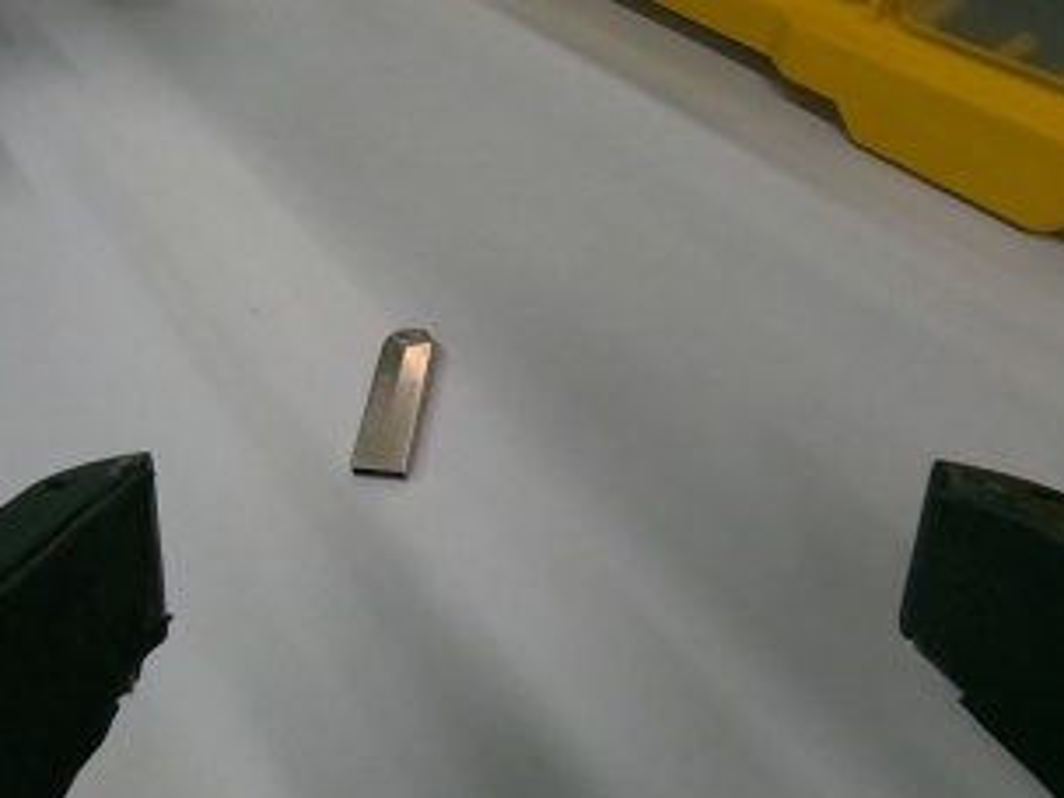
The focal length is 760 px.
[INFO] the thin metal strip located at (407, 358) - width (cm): 1.3
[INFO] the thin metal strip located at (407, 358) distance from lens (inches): 7.0
